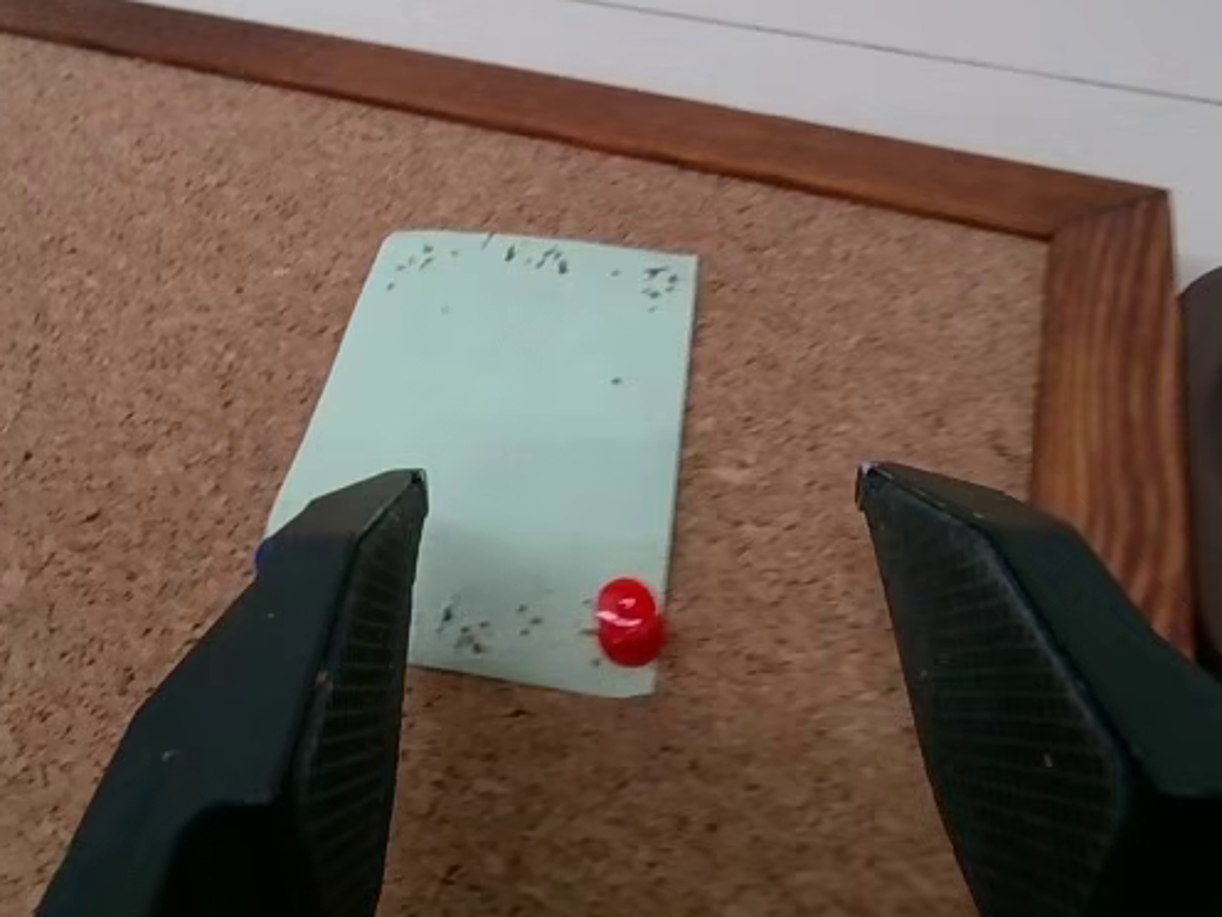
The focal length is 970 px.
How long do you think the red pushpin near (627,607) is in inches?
0.4

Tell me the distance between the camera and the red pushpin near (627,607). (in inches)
4.3

